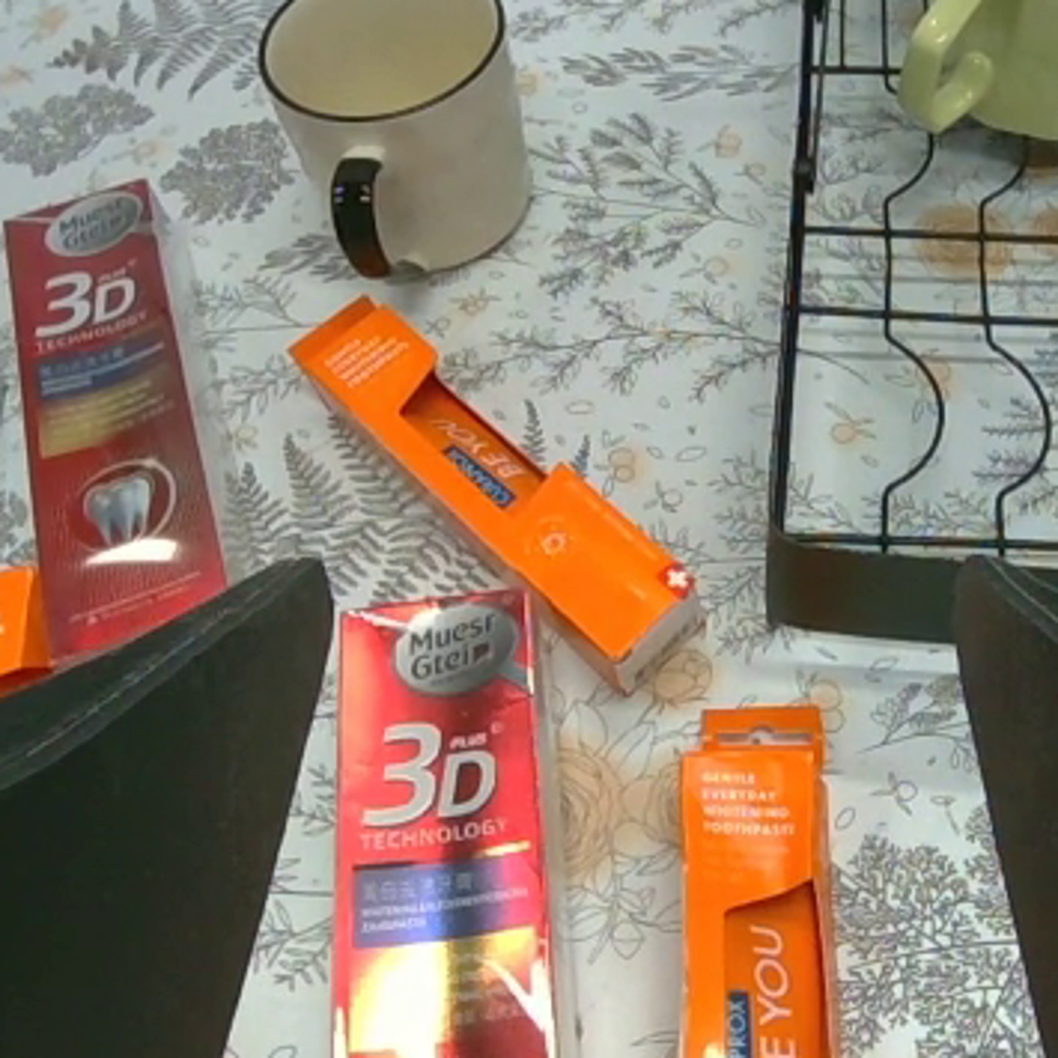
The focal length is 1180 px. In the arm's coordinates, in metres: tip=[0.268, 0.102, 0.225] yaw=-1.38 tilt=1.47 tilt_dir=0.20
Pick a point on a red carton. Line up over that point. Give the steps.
Red carton: at (451, 1041)
Spot straight below the gripper: (699, 913)
Offset right in the image ~ -0.060 m
Offset up in the image ~ -0.031 m
Image right, in the arm's axes = (cos(yaw), sin(yaw)) = (cos(-1.38), sin(-1.38)) = (0.190, -0.982)
Image up, in the arm's axes = (-sin(yaw), cos(yaw)) = (0.982, 0.190)
Move = offset right * image right + offset up * image up = -0.060 * (0.190, -0.982) + (-0.031) * (0.982, 0.190) = (-0.042, 0.053) m
Target = tip + move = (0.268, 0.102) + (-0.042, 0.053) = (0.226, 0.155) m
Distance to move = sqrt((-0.042)**2 + 0.053**2) = 0.068 m
Lined up before the move (within 0.02 m)? 0.068 >= 0.02, so no
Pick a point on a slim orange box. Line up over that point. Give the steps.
Slim orange box: at (761, 982)
Spot straight below the gripper: (699, 913)
Offset right in the image ~ 0.015 m
Offset up in the image ~ -0.015 m
Image right, in the arm's axes = (cos(yaw), sin(yaw)) = (cos(-1.38), sin(-1.38)) = (0.190, -0.982)
Image up, in the arm's axes = (-sin(yaw), cos(yaw)) = (0.982, 0.190)
Move = offset right * image right + offset up * image up = 0.015 * (0.190, -0.982) + (-0.015) * (0.982, 0.190) = (-0.012, -0.018) m
Target = tip + move = (0.268, 0.102) + (-0.012, -0.018) = (0.256, 0.084) m
Distance to move = sqrt((-0.012)**2 + (-0.018)**2) = 0.022 m
Lined up before the move (within 0.02 m)? 0.022 >= 0.02, so no
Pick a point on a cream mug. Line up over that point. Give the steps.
Cream mug: at (385, 64)
Spot straight below the gripper: (699, 913)
Offset right in the image ~ -0.111 m
Offset up in the image ~ 0.300 m
Image right, in the arm's axes = (cos(yaw), sin(yaw)) = (cos(-1.38), sin(-1.38)) = (0.190, -0.982)
Image up, in the arm's axes = (-sin(yaw), cos(yaw)) = (0.982, 0.190)
Move = offset right * image right + offset up * image up = -0.111 * (0.190, -0.982) + 0.300 * (0.982, 0.190) = (0.274, 0.166) m
Target = tip + move = (0.268, 0.102) + (0.274, 0.166) = (0.542, 0.268) m
Distance to move = sqrt(0.274**2 + 0.166**2) = 0.320 m
Lined up before the move (within 0.02 m)? 0.320 >= 0.02, so no
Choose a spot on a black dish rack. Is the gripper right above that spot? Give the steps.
Black dish rack: at (868, 570)
Spot straight below the gripper: (699, 913)
Offset right in the image ~ 0.049 m
Offset up in the image ~ 0.077 m
Image right, in the arm's axes = (cos(yaw), sin(yaw)) = (cos(-1.38), sin(-1.38)) = (0.190, -0.982)
Image up, in the arm's axes = (-sin(yaw), cos(yaw)) = (0.982, 0.190)
Move = offset right * image right + offset up * image up = 0.049 * (0.190, -0.982) + 0.077 * (0.982, 0.190) = (0.085, -0.033) m
Target = tip + move = (0.268, 0.102) + (0.085, -0.033) = (0.353, 0.069) m
Distance to move = sqrt(0.085**2 + (-0.033)**2) = 0.091 m
Lined up (within 0.02 m)? 0.091 >= 0.02, so no
